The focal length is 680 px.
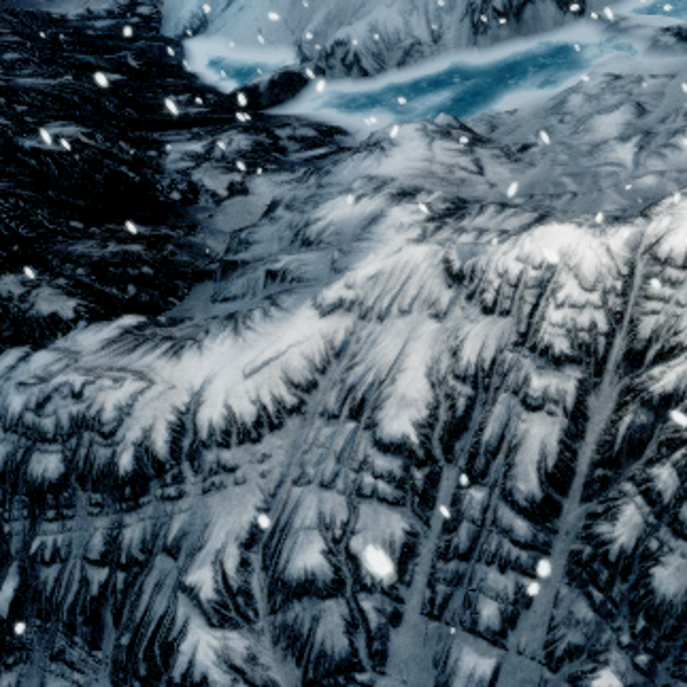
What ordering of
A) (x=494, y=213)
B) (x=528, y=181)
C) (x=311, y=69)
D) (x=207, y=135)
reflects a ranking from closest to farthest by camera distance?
(x=494, y=213), (x=528, y=181), (x=207, y=135), (x=311, y=69)

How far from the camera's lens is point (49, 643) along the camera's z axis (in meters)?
4.59

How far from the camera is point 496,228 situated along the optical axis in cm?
438

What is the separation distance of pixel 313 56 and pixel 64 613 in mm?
8504

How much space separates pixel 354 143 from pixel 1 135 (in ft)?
11.4

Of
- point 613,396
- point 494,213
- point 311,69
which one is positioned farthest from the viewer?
point 311,69

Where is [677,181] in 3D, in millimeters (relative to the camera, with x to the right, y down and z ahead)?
(2349, -1135, 4563)

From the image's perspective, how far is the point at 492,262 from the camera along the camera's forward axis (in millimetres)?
3783

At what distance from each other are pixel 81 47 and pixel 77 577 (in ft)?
34.9

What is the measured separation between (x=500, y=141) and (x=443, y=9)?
3431 millimetres

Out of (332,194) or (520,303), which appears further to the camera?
(332,194)

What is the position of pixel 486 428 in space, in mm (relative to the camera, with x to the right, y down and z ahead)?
(761, 452, 3482)

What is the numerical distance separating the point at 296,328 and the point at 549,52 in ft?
20.5

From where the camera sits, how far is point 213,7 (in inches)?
523

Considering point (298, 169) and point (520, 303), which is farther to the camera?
point (298, 169)

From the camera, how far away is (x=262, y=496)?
407 centimetres

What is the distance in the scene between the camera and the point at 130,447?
4464mm

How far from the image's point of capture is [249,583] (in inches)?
152

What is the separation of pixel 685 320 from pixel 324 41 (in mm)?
8822

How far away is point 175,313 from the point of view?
6292 mm

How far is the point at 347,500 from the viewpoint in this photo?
3.77 m

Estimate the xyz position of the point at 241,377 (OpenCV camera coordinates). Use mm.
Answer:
(-591, 233, 4429)

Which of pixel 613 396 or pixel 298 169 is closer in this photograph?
pixel 613 396
